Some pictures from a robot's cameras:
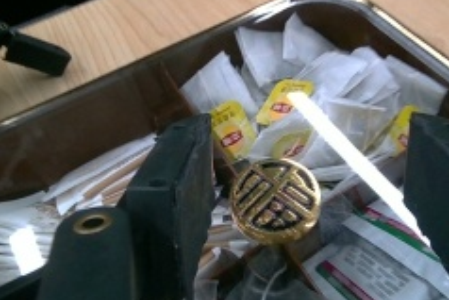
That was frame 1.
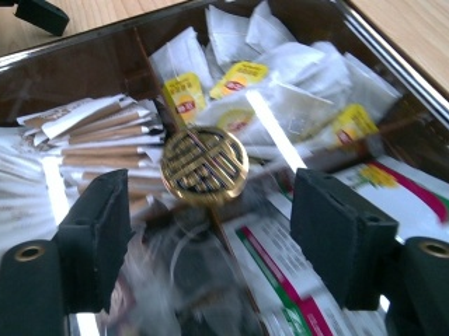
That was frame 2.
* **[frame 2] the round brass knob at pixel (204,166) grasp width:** 3.3 cm
